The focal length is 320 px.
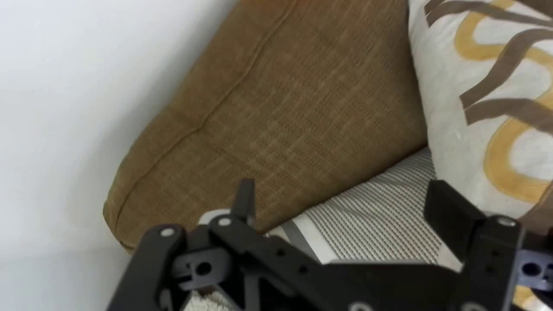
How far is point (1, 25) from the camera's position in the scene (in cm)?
40.2

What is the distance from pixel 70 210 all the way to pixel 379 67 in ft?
2.178

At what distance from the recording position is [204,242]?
4.41 inches

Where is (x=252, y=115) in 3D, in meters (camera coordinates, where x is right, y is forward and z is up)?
(-0.041, 0.501, 0.064)

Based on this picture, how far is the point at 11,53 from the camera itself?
1.404 ft

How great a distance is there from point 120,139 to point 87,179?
11.7 cm

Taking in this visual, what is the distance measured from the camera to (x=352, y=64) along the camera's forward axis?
1.588 ft

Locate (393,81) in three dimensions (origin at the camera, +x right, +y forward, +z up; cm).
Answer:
(18.3, 50.5, 12.0)

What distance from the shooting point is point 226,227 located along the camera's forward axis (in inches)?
4.39

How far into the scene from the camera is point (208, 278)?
0.115 m

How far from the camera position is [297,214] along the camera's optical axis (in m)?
0.577

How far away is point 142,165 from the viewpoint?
54.4 cm

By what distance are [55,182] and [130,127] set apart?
6.99 inches

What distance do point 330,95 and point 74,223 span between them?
1.996 feet

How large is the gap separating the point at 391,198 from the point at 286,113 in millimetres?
226

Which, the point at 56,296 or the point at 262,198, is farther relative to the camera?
the point at 56,296

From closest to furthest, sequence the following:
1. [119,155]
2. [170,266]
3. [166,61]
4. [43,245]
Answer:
[170,266] → [166,61] → [119,155] → [43,245]

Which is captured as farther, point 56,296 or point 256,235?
point 56,296

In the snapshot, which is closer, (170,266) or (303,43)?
(170,266)

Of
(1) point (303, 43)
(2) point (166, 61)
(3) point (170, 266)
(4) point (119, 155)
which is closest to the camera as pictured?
(3) point (170, 266)

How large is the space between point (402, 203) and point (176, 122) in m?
0.393

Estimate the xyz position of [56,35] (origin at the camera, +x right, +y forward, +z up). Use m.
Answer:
(-0.306, 0.437, 0.167)

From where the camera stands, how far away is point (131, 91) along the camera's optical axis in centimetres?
54.0
